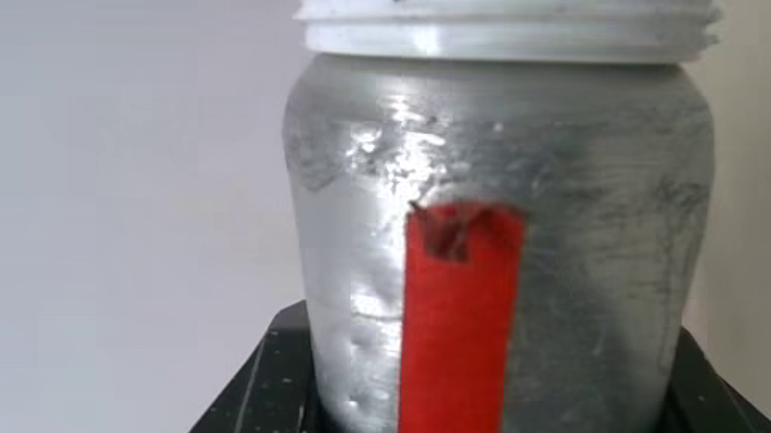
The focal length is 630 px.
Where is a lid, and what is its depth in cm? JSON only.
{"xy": [622, 11], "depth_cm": 5.4}
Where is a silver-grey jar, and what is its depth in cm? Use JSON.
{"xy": [598, 150], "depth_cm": 5.5}
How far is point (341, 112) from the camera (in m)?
0.059
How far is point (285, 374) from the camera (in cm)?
7.1
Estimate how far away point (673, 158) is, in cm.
5.7
